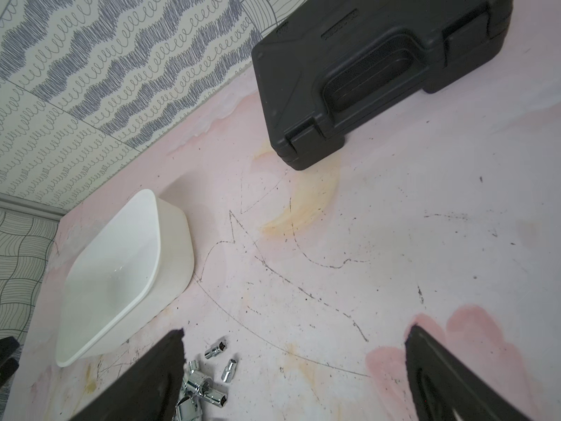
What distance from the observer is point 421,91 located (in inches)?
9.69

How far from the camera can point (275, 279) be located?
27.3 cm

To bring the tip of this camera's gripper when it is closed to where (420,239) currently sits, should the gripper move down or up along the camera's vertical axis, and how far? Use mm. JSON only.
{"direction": "up", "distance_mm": 25}

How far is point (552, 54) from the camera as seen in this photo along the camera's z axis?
0.191 m

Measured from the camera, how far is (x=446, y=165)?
210mm

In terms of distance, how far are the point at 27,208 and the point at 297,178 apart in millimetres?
865

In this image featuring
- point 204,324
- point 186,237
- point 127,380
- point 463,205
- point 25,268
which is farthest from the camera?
point 25,268

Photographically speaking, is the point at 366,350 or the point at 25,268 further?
the point at 25,268

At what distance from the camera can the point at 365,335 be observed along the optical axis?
205mm

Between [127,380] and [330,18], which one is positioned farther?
[330,18]

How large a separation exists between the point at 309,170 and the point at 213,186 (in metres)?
0.176

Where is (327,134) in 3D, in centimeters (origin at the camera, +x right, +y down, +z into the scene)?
(5.0, -7.6, 24.7)

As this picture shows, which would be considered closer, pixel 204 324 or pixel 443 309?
pixel 443 309

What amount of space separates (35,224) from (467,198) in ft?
3.430

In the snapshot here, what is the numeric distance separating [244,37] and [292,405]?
525mm

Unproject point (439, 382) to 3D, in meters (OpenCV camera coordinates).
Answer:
(0.050, 0.050, 0.072)

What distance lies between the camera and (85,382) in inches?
15.93

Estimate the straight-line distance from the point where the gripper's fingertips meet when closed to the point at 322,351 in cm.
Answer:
14.8

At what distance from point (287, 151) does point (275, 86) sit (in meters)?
0.081

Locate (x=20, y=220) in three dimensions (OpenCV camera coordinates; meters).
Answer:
(-0.751, 0.028, 0.721)

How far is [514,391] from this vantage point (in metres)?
0.147

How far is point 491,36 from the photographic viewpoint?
189 mm

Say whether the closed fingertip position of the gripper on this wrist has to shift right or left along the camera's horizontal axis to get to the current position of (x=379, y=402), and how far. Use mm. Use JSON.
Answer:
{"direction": "right", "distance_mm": 74}

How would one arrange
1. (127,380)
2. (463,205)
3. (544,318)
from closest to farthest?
(127,380)
(544,318)
(463,205)

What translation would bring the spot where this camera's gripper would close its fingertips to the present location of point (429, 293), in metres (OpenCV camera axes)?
(0.117, 0.014, 0.092)

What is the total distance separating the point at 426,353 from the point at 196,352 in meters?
0.297

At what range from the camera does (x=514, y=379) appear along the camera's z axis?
0.488 ft
